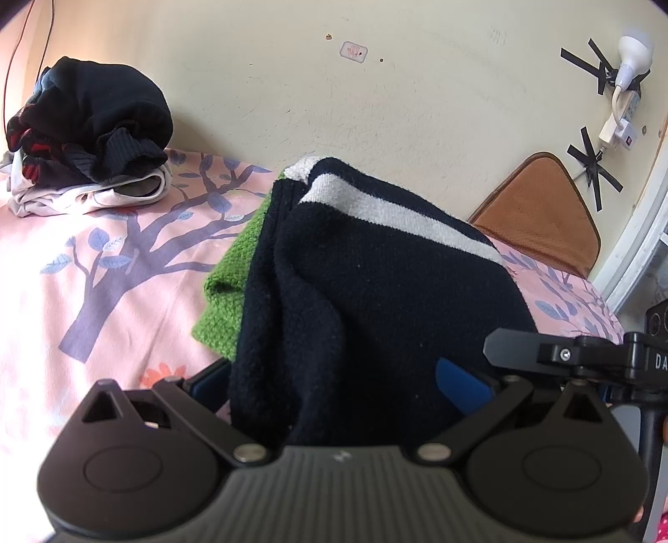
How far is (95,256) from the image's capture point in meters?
0.17

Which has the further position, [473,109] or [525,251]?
[525,251]

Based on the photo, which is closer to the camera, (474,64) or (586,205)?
(474,64)

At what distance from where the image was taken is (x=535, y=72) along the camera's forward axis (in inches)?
13.24

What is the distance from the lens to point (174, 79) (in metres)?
0.31

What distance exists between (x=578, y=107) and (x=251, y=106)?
1.840ft

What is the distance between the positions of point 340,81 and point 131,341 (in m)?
0.39

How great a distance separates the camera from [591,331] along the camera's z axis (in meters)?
0.36

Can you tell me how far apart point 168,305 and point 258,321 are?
0.288ft

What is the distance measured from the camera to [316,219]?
146mm

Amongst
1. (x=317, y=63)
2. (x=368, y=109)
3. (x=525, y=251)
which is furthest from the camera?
(x=525, y=251)

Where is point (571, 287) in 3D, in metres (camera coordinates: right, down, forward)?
(0.454, 0.000, 0.493)

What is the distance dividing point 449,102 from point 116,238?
1.453 feet

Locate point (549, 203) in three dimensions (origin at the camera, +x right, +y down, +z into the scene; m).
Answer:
(0.382, -0.155, 0.467)

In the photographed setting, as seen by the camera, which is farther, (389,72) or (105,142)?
(389,72)

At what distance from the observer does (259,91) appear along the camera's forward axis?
1.140 feet

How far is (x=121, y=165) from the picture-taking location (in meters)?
0.20

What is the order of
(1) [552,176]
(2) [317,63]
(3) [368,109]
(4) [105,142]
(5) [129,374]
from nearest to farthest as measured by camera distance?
1. (5) [129,374]
2. (4) [105,142]
3. (2) [317,63]
4. (3) [368,109]
5. (1) [552,176]

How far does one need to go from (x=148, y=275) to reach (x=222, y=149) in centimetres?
28.6

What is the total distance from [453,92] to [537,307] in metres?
0.32

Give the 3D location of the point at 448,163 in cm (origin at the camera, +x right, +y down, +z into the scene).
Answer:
(16.3, -19.1, 43.1)

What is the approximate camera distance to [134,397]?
0.08m

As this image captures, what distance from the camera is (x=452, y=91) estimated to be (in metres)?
0.36
